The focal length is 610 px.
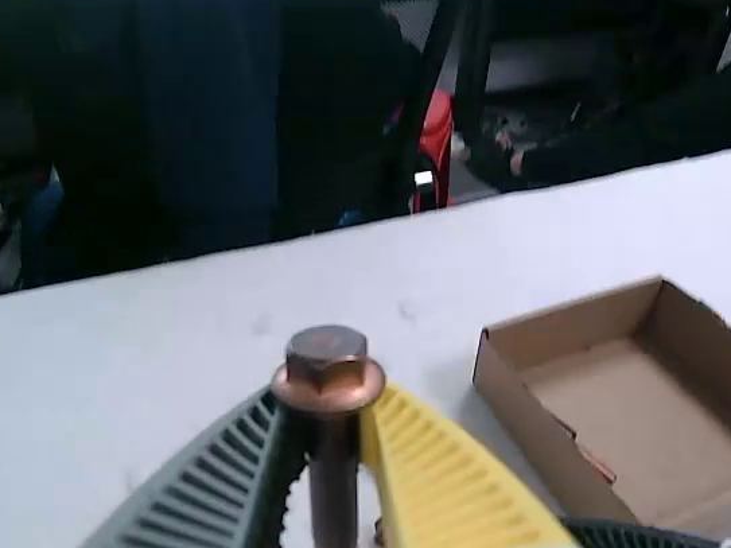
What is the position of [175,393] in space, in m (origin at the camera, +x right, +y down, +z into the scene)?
(-0.141, 0.089, 0.449)

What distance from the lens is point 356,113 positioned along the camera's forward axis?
2.654 feet

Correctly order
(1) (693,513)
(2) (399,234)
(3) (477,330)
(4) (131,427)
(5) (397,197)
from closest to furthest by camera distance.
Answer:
1. (1) (693,513)
2. (4) (131,427)
3. (3) (477,330)
4. (2) (399,234)
5. (5) (397,197)

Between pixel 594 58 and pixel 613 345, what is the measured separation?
230.4 centimetres

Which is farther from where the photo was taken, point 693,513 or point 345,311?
point 345,311

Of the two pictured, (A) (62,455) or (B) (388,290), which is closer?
(A) (62,455)

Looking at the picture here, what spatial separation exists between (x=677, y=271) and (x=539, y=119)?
2.055 meters

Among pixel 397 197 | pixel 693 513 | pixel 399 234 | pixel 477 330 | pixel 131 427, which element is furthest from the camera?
pixel 397 197

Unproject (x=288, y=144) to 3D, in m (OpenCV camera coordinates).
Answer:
(-0.097, -0.163, 0.763)

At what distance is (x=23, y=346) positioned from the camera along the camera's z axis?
488mm

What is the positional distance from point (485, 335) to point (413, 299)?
13.0 cm

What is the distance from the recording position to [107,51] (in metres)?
0.582

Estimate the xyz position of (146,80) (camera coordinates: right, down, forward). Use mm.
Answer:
(-211, -186, 582)

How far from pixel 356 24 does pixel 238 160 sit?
21.6 centimetres

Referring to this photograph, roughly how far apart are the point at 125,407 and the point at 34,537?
0.105m

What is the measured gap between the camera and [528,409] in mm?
384

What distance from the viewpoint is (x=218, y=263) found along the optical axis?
1.954ft

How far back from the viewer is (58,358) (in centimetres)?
47.7

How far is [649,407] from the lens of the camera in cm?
45.4

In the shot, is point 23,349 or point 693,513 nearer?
point 693,513

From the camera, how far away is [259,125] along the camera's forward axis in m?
0.636

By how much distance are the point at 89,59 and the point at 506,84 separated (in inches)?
84.89

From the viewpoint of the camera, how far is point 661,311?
0.480 m
